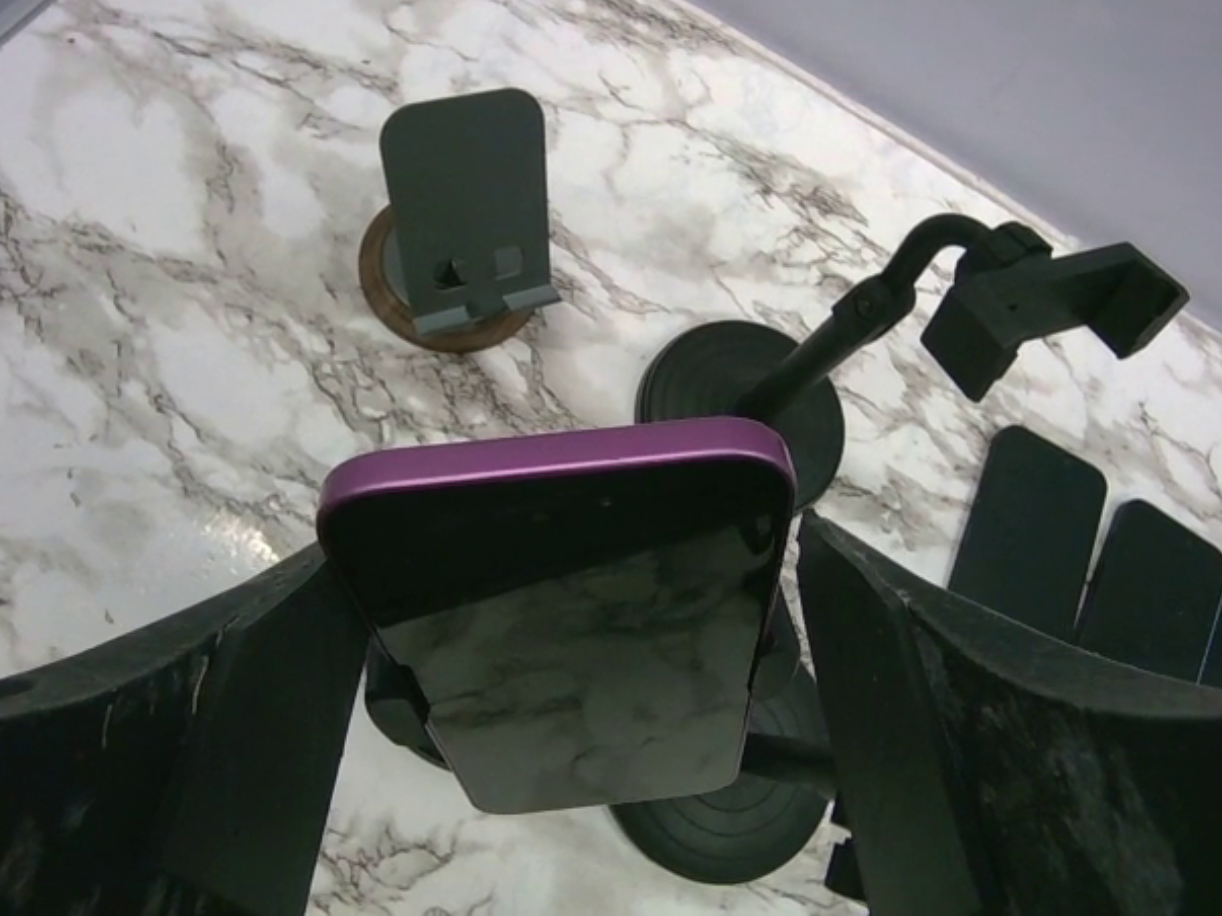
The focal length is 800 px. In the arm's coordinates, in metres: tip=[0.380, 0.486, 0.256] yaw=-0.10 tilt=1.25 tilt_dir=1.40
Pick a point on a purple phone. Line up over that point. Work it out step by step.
Purple phone: at (574, 615)
Going straight down, the gripper lands at: (586, 539)
Gap right in the image ~ -0.003 m
Gap up in the image ~ -0.015 m
Image right, in the arm's axes = (cos(yaw), sin(yaw)) = (cos(-0.10), sin(-0.10)) = (0.995, -0.100)
Image up, in the arm's axes = (-sin(yaw), cos(yaw)) = (0.100, 0.995)
Move = gap right * image right + gap up * image up = -0.003 * (0.995, -0.100) + (-0.015) * (0.100, 0.995) = (-0.004, -0.015) m
Target = tip + move = (0.380, 0.486) + (-0.004, -0.015) = (0.376, 0.471) m
Length of the move = sqrt((-0.004)**2 + (-0.015)**2) = 0.016 m
Already lined up (within 0.02 m)? 0.016 < 0.02, so yes
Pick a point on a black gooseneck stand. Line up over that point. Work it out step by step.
Black gooseneck stand: at (726, 837)
Going straight down, the gripper lands at: (586, 539)
Gap right in the image ~ 0.103 m
Gap up in the image ~ -0.076 m
Image right, in the arm's axes = (cos(yaw), sin(yaw)) = (cos(-0.10), sin(-0.10)) = (0.995, -0.100)
Image up, in the arm's axes = (-sin(yaw), cos(yaw)) = (0.100, 0.995)
Move = gap right * image right + gap up * image up = 0.103 * (0.995, -0.100) + (-0.076) * (0.100, 0.995) = (0.095, -0.086) m
Target = tip + move = (0.380, 0.486) + (0.095, -0.086) = (0.475, 0.400) m
Length of the move = sqrt(0.095**2 + (-0.086)**2) = 0.128 m
Already lined up (within 0.02 m)? 0.128 >= 0.02, so no
